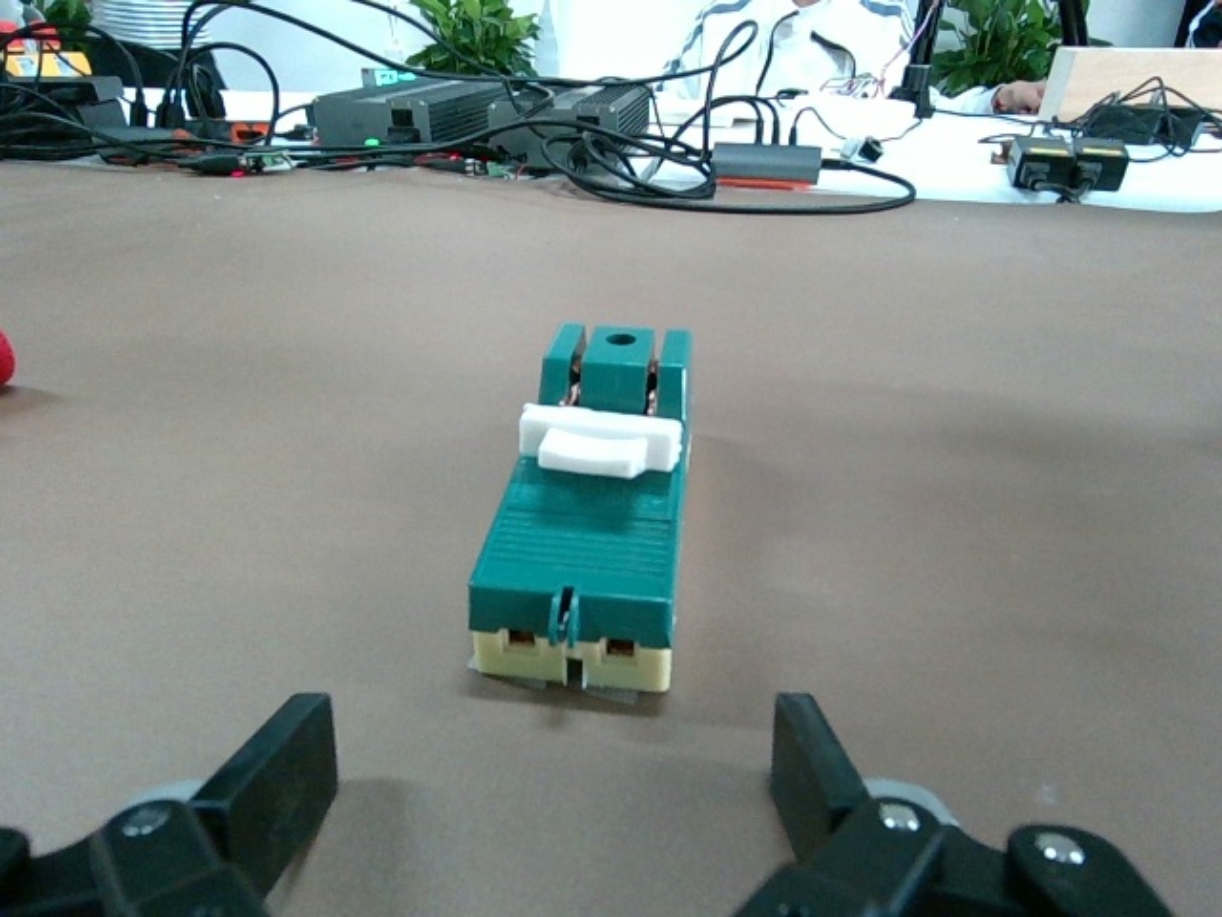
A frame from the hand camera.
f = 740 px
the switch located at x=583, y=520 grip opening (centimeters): 4
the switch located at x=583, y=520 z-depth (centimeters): 17
